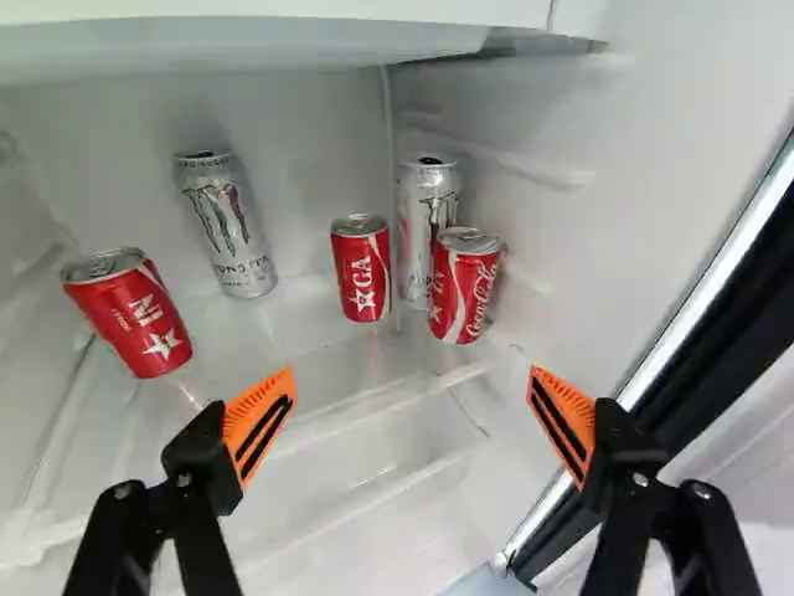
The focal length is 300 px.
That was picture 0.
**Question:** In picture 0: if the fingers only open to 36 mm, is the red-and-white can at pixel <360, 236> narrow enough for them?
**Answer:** no

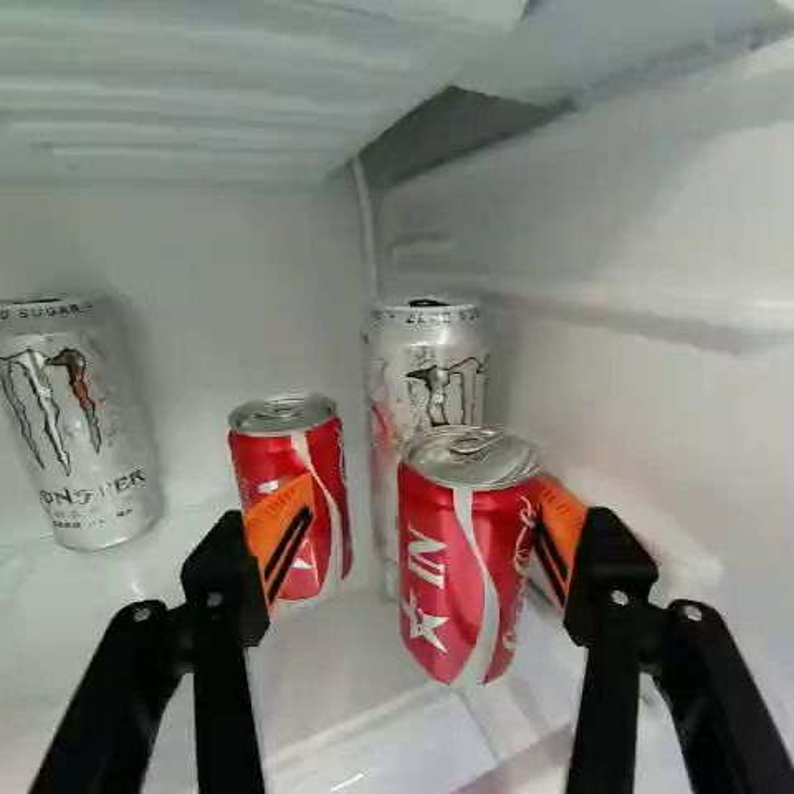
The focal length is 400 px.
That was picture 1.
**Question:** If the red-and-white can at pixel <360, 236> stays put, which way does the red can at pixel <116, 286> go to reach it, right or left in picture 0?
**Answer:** right

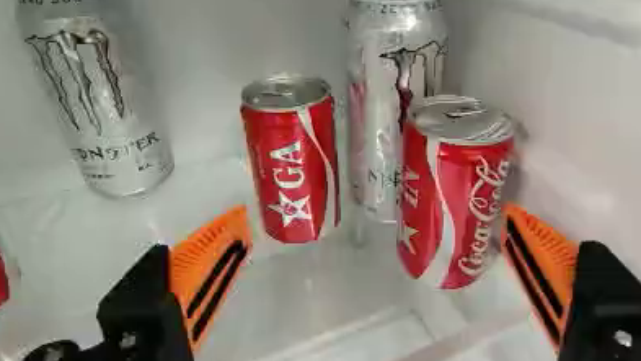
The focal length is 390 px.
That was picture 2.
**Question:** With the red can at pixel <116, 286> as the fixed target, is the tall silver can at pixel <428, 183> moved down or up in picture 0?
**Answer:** down

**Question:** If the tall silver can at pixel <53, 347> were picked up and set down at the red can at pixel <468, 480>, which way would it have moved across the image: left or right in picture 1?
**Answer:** right

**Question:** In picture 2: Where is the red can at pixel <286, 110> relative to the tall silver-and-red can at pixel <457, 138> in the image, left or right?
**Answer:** left

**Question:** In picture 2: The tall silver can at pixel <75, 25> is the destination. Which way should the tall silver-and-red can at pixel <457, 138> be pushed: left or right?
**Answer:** left

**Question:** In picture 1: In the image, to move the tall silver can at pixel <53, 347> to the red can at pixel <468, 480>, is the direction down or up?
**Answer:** down

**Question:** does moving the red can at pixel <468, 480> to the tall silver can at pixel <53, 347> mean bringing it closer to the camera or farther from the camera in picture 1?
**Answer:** farther

